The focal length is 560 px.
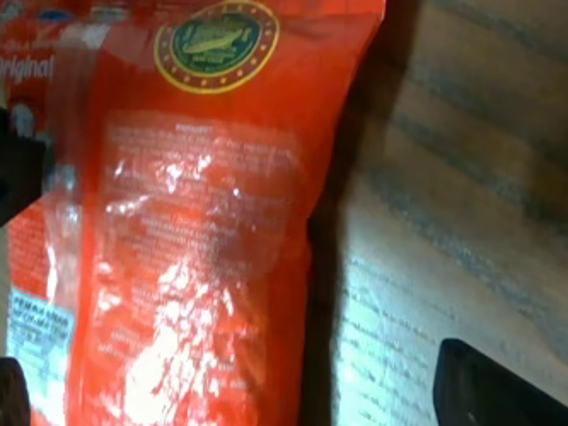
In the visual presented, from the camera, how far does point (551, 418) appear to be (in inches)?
2.89

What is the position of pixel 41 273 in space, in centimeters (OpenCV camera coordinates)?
(-6.5, 1.6, 14.3)

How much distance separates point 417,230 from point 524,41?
47mm

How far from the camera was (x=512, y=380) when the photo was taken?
0.273ft

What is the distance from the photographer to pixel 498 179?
0.423 feet

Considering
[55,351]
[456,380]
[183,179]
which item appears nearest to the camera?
[456,380]

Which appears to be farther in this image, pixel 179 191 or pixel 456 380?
pixel 179 191

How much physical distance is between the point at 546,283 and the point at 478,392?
0.053 meters

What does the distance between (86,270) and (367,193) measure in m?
0.073

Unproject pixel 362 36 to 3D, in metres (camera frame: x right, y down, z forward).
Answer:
(0.017, -0.038, 0.121)

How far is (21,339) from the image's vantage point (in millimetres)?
149

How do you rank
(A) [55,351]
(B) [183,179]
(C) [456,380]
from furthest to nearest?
(A) [55,351], (B) [183,179], (C) [456,380]

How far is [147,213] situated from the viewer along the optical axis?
126mm

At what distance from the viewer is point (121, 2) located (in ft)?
0.440

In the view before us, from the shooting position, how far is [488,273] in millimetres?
132

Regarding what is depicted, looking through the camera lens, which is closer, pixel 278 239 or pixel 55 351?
pixel 278 239

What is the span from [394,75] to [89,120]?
7.3 cm

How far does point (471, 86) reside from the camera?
0.421ft

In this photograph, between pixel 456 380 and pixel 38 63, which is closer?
pixel 456 380

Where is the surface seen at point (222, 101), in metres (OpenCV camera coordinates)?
(-0.014, -0.024, 0.119)

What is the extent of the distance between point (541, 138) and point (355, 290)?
0.180 feet

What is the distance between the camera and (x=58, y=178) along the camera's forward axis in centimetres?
13.5
